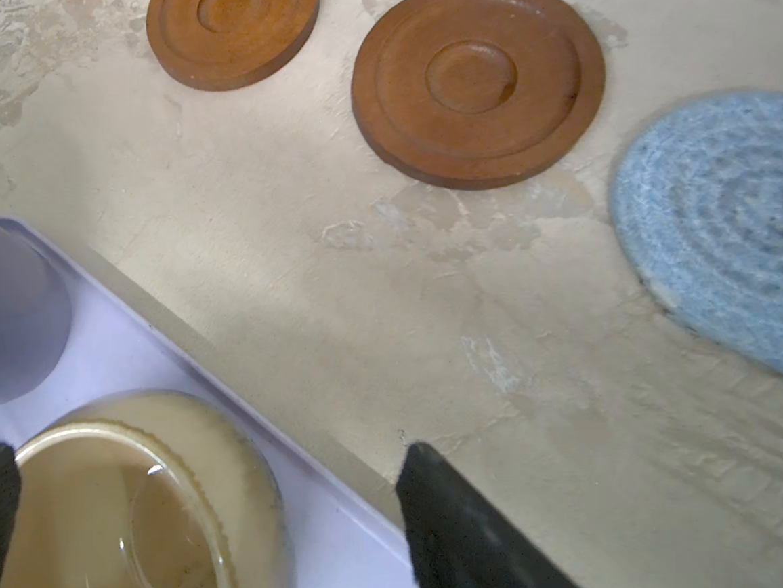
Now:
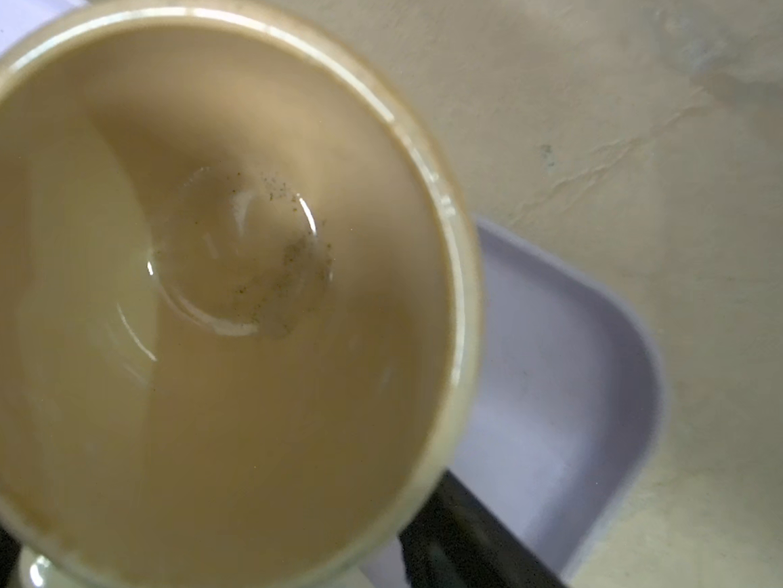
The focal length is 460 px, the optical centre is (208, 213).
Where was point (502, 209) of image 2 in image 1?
[370, 475]
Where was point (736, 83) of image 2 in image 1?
[533, 404]
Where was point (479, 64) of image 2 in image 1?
[353, 362]
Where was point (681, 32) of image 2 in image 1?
[490, 360]
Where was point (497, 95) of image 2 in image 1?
[366, 386]
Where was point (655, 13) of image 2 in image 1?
[471, 344]
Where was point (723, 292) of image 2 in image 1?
hidden
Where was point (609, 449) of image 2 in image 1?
out of view
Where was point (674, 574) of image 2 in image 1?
out of view
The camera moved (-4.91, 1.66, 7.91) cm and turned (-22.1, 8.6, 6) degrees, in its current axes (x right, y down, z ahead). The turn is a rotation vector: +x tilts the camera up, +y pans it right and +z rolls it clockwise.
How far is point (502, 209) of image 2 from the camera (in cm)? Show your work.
In image 1: (370, 475)
Lens distortion: small, but non-square pixels can throw off triangulation
Estimated depth ≈ 14.2 cm
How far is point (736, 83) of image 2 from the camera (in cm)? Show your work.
In image 1: (533, 404)
Lens distortion: small, but non-square pixels can throw off triangulation
Estimated depth ≈ 13.2 cm
